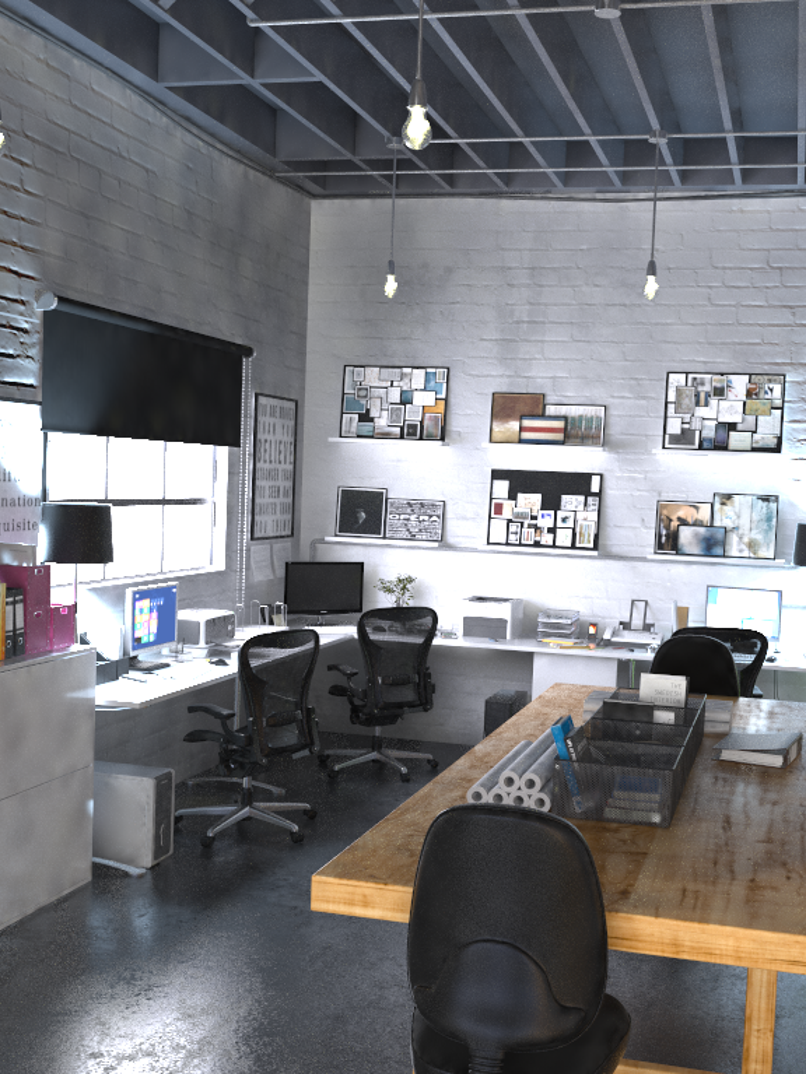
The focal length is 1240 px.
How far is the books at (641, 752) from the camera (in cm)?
365.7
